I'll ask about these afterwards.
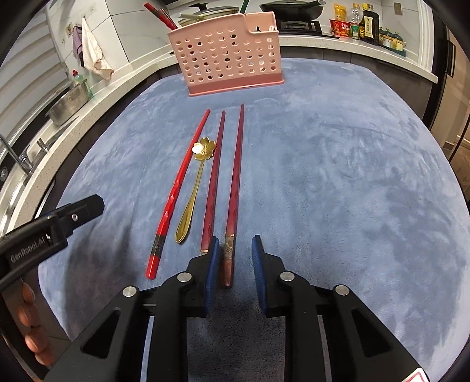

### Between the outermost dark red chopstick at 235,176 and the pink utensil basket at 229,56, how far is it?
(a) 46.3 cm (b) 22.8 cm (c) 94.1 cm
(b) 22.8 cm

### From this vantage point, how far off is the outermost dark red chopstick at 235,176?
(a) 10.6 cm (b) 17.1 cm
(b) 17.1 cm

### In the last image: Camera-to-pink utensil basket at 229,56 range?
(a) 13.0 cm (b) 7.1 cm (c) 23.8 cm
(c) 23.8 cm

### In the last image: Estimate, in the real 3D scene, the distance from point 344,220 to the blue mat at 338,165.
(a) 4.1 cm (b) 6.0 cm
(b) 6.0 cm

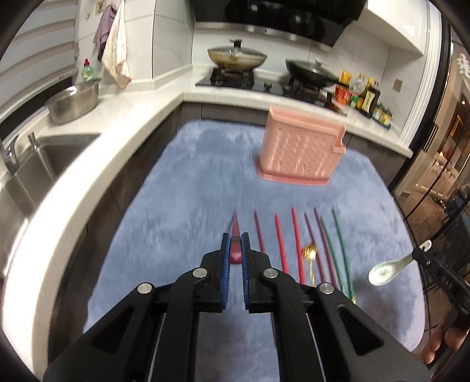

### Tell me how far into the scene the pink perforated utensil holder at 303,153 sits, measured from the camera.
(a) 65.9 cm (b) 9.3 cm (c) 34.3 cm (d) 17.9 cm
(c) 34.3 cm

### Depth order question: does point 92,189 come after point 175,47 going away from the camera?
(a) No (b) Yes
(a) No

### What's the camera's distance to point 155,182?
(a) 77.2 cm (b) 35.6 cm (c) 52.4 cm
(b) 35.6 cm

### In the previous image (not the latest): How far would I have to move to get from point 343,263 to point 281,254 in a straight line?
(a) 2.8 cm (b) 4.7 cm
(b) 4.7 cm

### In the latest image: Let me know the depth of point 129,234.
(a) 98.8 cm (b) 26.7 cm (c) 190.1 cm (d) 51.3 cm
(b) 26.7 cm

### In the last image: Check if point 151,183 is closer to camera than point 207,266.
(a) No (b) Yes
(a) No

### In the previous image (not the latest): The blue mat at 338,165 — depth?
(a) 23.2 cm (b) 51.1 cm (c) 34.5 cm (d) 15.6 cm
(d) 15.6 cm

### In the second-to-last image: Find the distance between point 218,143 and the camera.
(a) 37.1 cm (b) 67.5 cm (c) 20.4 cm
(c) 20.4 cm

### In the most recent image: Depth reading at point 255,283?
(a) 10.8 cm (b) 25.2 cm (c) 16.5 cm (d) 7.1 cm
(d) 7.1 cm

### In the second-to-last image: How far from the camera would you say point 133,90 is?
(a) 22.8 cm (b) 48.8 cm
(b) 48.8 cm

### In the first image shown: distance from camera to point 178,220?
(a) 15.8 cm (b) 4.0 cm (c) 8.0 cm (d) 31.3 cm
(a) 15.8 cm

